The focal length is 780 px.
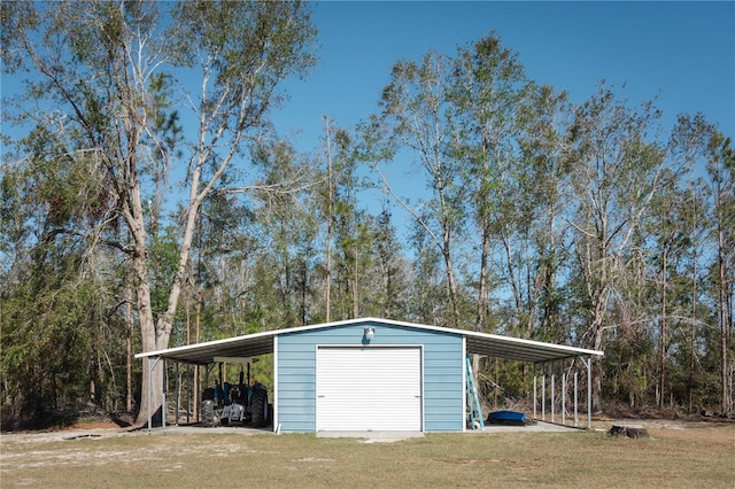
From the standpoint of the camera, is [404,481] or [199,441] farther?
[199,441]

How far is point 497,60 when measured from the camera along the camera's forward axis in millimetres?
25625

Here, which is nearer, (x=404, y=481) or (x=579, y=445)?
(x=404, y=481)

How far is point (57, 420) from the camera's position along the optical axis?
20.9 m

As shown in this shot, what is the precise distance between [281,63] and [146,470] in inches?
534

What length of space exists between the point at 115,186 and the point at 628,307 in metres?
15.9

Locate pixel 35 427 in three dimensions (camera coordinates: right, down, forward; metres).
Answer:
(-8.76, 4.83, 20.55)

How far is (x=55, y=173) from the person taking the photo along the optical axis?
18188 millimetres

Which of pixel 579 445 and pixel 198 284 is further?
pixel 198 284

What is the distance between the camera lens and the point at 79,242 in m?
20.2

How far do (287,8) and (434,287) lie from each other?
15804mm

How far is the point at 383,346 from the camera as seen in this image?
53.9 ft

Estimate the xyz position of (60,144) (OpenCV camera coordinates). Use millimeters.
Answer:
(-7373, -2412, 18719)

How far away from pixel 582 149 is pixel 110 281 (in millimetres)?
15308

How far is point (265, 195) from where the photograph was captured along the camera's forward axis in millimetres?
22500

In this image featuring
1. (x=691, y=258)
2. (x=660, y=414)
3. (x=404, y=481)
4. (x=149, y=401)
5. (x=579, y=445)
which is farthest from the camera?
(x=691, y=258)

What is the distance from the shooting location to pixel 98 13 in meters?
19.2

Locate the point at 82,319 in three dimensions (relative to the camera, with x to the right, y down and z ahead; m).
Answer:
(-7.41, 1.95, 20.27)

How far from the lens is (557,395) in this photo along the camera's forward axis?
1041 inches

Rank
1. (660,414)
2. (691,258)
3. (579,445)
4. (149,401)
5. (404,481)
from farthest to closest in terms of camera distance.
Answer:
(691,258) → (660,414) → (149,401) → (579,445) → (404,481)

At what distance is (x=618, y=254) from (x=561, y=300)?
411cm

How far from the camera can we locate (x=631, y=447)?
521 inches

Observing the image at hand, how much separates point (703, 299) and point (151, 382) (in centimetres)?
2148
